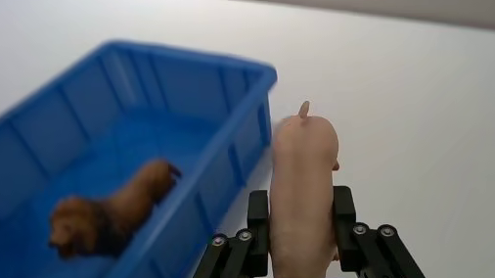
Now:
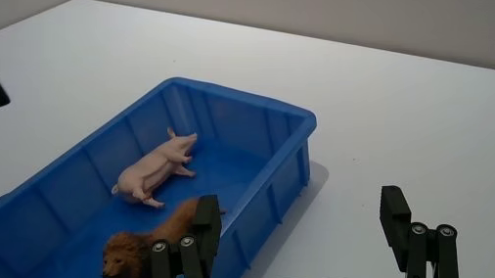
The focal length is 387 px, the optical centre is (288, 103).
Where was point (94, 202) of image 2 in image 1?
[27, 183]
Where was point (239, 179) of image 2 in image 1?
[195, 146]
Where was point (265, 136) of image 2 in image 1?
[221, 97]
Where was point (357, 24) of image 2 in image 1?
out of view
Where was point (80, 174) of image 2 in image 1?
[7, 152]
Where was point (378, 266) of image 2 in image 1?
hidden
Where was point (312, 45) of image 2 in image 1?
[262, 9]
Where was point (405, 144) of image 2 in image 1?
[366, 98]
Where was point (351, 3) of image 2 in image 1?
out of view
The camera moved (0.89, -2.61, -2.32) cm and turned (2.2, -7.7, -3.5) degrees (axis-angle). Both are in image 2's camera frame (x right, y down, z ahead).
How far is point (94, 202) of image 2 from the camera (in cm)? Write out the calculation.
Same point in image 1: (27, 183)
Lens distortion: small
Without the rotation = (27, 183) rotated by (-2.2, 7.7, 3.5) degrees = (91, 178)
Shift in y = 178 − 202 = -24 px
Pixels from centre = 178 − 103 = 75 px
Depth = (focal length × move down − pixels from centre × move ahead) ÷ shift = (387 × (-2.61) − 75 × (-2.32)) ÷ (-24) = (-1010.07 − (-174)) ÷ (-24) = -836.07 ÷ (-24) = 34.8 cm
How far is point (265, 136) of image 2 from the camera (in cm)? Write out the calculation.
Same point in image 1: (221, 97)
Lens distortion: small
Without the rotation = (221, 97) rotated by (-2.2, 7.7, 3.5) degrees = (274, 109)
Shift in y = 109 − 136 = -27 px
Pixels from centre = 109 − 103 = 6 px
Depth = (focal length × move down − pixels from centre × move ahead) ÷ shift = (387 × (-2.61) − 6 × (-2.32)) ÷ (-27) = (-1010.07 − (-13.92)) ÷ (-27) = -996.15 ÷ (-27) = 36.9 cm
